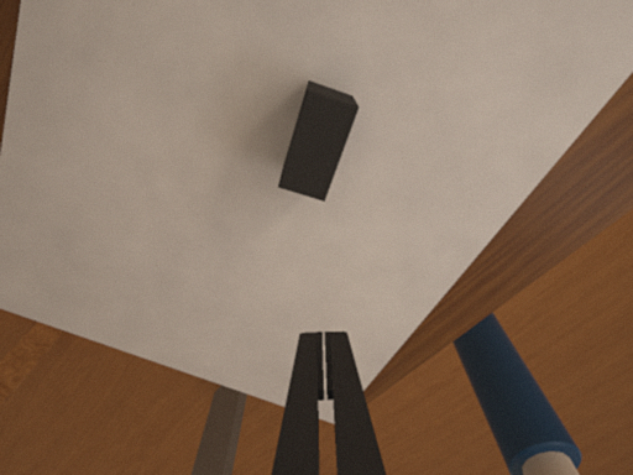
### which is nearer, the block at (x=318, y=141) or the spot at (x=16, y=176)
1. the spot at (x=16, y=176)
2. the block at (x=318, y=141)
2

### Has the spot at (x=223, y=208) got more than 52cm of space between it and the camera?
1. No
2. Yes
1

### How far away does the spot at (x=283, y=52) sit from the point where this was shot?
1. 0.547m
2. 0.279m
2

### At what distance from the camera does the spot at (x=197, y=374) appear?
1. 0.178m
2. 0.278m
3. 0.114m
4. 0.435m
4

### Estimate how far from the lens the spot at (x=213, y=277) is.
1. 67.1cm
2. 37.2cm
2

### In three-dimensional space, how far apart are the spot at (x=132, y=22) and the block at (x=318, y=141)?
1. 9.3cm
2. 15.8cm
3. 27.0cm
2

